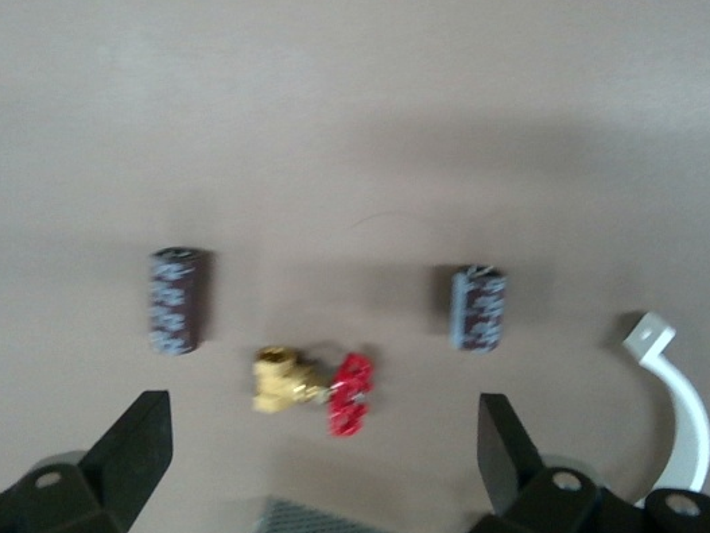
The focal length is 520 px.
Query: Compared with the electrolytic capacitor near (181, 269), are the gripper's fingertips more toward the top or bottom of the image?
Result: bottom
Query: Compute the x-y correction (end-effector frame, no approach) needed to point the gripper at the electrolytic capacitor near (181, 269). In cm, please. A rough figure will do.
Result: left: 9 cm and up: 2 cm
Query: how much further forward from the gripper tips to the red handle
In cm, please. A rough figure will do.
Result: 14 cm
